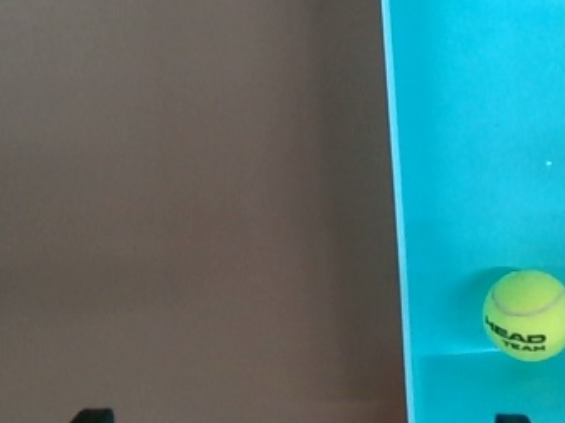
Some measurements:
> depth check: the spot at x=525, y=343 vs the spot at x=277, y=340, which is farther
The spot at x=277, y=340.
> Tell me the distance from the viewpoint to the blue bin at x=550, y=109.
Approx. 453 millimetres.
> Quick one: depth of the spot at x=514, y=272?
Approx. 469 millimetres.
> What's the camera's distance to the spot at x=197, y=240?
Approx. 505 millimetres.
> Tell me the distance from the viewpoint to the spot at x=174, y=74.
Approx. 471 millimetres.
> Let me know the depth of the spot at x=495, y=407.
Approx. 447 millimetres.
> The spot at x=400, y=42 — depth?
Approx. 451 millimetres.
> How far is the blue bin at x=550, y=109 to the spot at x=197, y=240?
Approx. 283 millimetres.
